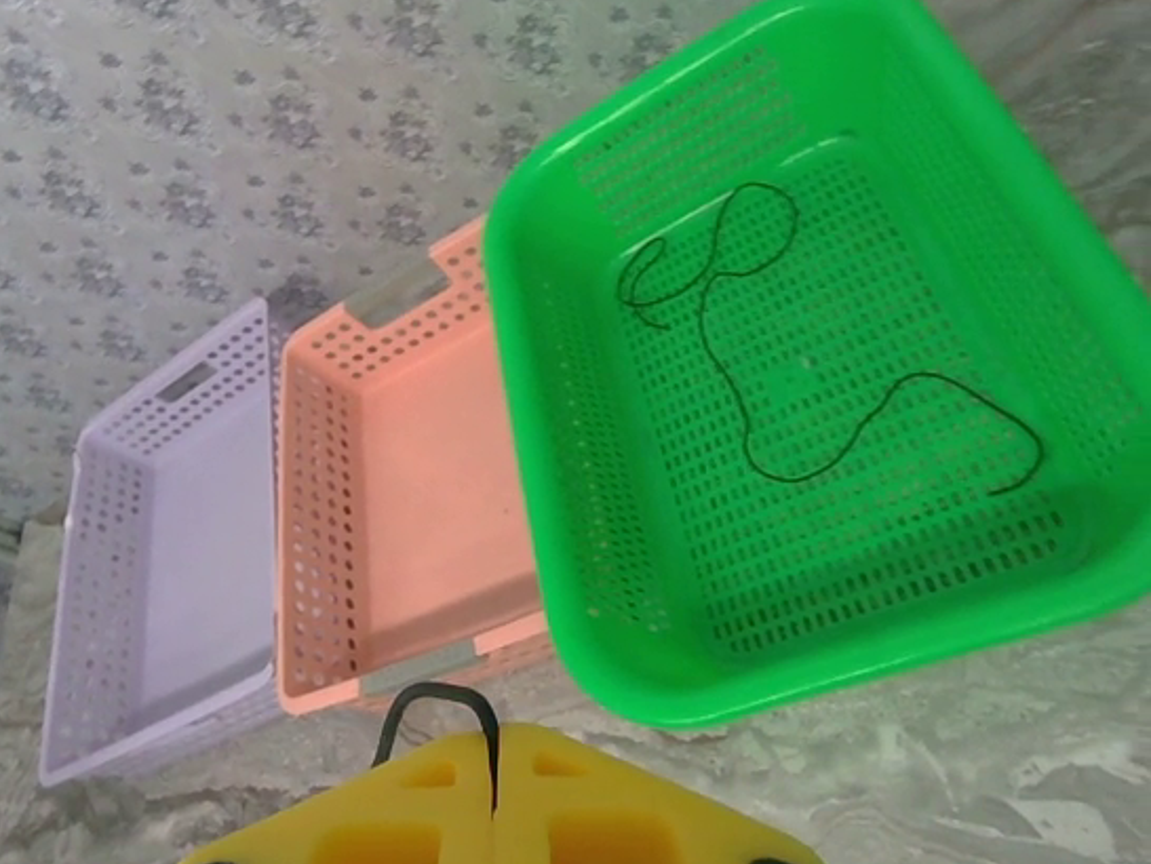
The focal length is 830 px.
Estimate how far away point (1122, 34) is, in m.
0.442
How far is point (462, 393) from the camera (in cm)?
61.9
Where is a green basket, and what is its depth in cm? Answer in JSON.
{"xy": [829, 352], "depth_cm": 46.0}
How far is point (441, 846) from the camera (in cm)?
6.8
